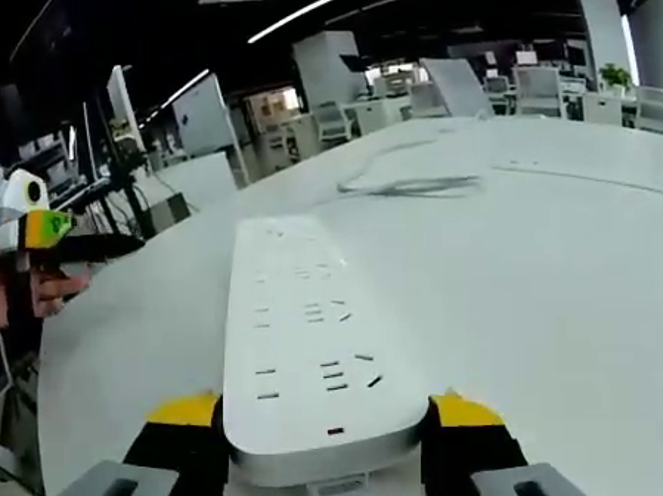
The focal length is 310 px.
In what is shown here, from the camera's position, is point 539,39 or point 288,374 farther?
point 539,39

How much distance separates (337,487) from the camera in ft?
0.294

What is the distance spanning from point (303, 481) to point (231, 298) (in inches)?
3.98

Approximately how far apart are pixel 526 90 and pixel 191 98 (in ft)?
9.625

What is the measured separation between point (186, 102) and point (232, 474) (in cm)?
292.4

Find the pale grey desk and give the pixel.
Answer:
(594, 284)

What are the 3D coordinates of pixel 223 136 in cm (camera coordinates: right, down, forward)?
(-82.3, -86.4, 219.0)

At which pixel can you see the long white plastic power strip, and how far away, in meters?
(315, 343), 0.123 meters

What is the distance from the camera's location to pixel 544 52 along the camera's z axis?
12.124 feet

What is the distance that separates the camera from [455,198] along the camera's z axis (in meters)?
0.320

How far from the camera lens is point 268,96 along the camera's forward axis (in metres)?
4.901

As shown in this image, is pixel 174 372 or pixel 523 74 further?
pixel 523 74

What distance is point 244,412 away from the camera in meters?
0.088

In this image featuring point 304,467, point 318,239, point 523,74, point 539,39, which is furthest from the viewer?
point 539,39

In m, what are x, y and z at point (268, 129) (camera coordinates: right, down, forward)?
(-1.040, -1.975, 4.824)

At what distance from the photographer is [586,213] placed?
0.225m

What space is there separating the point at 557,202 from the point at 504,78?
5.075 m

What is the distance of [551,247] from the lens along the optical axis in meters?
0.198

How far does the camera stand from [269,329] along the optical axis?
0.131m
